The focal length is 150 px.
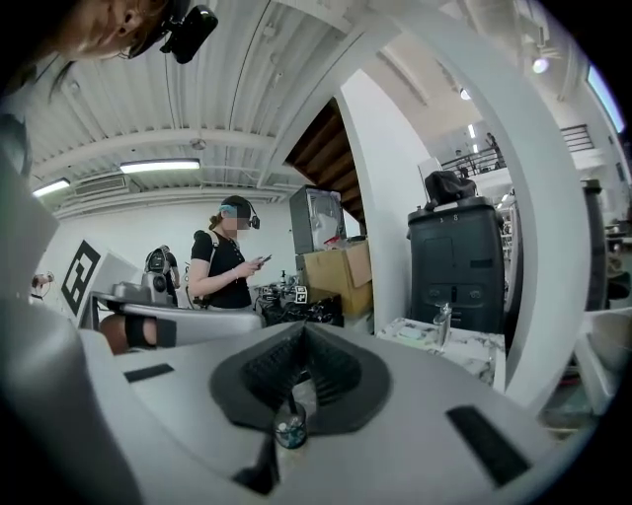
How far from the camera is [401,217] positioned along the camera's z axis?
110.8cm

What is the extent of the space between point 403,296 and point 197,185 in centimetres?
376.9

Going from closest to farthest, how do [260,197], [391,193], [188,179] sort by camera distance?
[391,193] → [188,179] → [260,197]

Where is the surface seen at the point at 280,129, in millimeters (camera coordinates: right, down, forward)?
(-335, -1463, 1498)

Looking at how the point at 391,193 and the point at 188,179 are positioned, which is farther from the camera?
the point at 188,179

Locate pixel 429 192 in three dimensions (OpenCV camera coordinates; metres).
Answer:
(0.709, -0.340, 0.706)

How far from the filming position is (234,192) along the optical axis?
8.899 ft

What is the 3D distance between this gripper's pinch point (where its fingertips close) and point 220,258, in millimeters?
777

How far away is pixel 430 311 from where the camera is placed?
2.293 feet

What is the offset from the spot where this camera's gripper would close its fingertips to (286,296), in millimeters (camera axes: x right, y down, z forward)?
(-130, 236, 797)

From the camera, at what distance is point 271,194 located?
304.7 cm

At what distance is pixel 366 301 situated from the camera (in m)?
1.004

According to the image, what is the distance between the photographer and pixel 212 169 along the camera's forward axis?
86.62 inches

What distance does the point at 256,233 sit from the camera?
3.193 m

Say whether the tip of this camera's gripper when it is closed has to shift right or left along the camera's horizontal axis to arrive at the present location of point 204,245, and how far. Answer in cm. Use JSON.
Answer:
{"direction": "left", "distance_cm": 51.9}

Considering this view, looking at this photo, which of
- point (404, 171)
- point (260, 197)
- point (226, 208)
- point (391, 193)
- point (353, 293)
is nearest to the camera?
point (226, 208)

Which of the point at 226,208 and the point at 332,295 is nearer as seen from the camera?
the point at 226,208

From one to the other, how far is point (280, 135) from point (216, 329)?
2090 millimetres

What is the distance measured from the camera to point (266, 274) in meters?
3.182

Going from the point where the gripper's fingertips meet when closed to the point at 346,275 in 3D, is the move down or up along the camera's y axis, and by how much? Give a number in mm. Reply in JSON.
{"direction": "down", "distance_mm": 110}

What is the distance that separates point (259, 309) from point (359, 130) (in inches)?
59.26

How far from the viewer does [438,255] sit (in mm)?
664

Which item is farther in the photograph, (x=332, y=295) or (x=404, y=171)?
(x=404, y=171)

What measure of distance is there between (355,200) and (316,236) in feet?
4.823

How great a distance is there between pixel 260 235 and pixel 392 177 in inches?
110.34

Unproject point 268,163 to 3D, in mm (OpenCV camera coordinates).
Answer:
(-624, -1345, 2064)

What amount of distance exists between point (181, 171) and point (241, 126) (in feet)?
4.752
